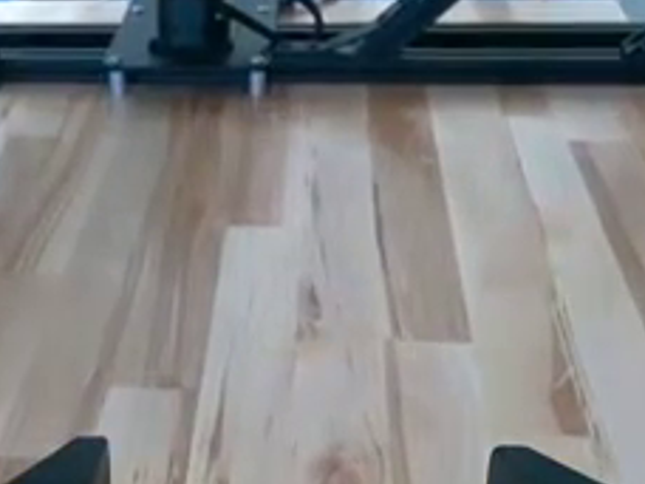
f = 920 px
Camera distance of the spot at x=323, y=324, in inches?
About 18.9 in from the camera.

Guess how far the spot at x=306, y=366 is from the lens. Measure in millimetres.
It's about 452 mm away.

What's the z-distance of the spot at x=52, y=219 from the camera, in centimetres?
Maybe 56.0 cm.

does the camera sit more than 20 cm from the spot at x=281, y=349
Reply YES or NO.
YES

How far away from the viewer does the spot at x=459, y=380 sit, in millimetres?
It's about 448 mm away.

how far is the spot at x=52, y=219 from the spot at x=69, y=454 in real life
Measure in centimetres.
That's roughly 48.4 cm.

